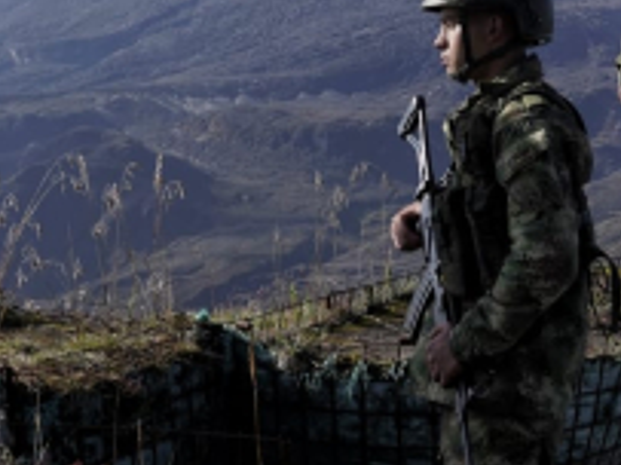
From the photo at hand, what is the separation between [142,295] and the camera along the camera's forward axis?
625 centimetres

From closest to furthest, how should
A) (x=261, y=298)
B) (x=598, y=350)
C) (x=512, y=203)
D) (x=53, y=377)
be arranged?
(x=512, y=203) < (x=53, y=377) < (x=598, y=350) < (x=261, y=298)

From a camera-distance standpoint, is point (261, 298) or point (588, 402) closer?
point (588, 402)

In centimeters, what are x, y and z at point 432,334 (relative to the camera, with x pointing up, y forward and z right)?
(-29, 361, 35)

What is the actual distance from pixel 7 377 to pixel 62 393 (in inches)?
8.7

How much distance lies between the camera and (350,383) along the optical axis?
16.4 ft

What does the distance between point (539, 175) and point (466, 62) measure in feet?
1.62

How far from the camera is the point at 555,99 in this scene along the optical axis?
3.46m

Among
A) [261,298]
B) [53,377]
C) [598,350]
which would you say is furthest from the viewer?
[261,298]

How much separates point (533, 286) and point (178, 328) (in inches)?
103

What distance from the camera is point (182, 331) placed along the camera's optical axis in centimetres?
558

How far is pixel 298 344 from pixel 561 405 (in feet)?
6.76

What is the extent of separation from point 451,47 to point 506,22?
7.2 inches

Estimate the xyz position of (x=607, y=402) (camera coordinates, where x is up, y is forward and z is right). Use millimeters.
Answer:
(-690, 5044, 1207)

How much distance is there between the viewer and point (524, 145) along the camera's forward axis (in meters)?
3.36

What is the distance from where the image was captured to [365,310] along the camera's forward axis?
22.9 ft

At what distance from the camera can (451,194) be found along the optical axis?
141 inches

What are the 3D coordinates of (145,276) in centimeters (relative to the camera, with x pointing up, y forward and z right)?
(-22, 667, -84)

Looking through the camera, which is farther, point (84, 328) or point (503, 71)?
point (84, 328)

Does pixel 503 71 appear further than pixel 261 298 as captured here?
No

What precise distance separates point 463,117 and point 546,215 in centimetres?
42

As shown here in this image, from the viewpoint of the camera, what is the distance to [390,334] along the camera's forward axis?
20.7 feet

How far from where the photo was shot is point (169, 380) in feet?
16.8
